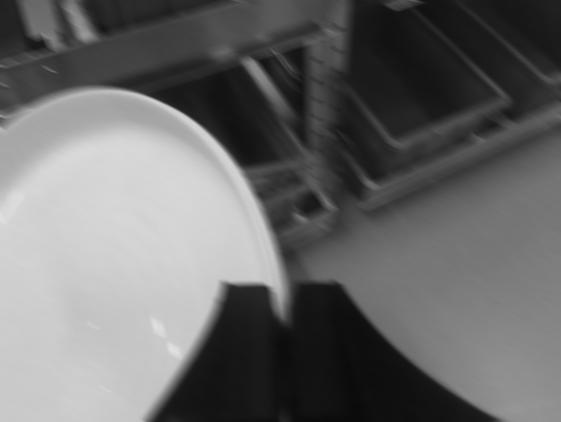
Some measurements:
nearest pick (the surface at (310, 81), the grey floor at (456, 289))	surface at (310, 81)
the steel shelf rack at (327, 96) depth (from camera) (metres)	0.861
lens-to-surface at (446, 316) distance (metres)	1.105
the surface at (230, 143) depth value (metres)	1.128
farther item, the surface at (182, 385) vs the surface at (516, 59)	surface at (516, 59)
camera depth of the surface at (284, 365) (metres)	0.092
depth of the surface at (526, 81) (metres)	1.059
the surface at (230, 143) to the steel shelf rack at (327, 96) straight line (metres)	0.353
